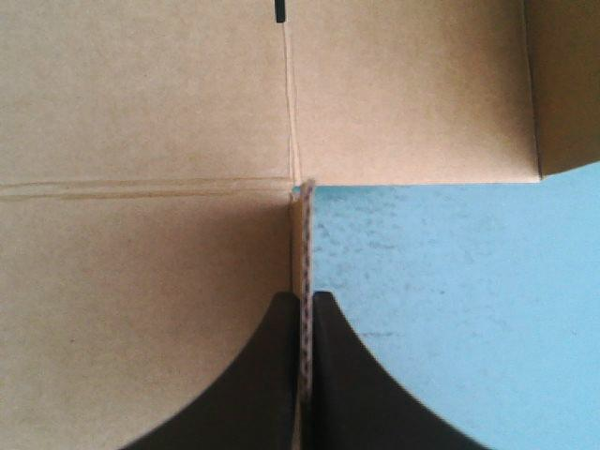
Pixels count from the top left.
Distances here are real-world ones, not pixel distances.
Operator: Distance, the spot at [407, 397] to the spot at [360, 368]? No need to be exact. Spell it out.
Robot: eleven millimetres
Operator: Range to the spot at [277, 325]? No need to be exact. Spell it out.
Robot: ninety-eight millimetres
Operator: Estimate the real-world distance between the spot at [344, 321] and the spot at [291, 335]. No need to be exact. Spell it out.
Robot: twelve millimetres
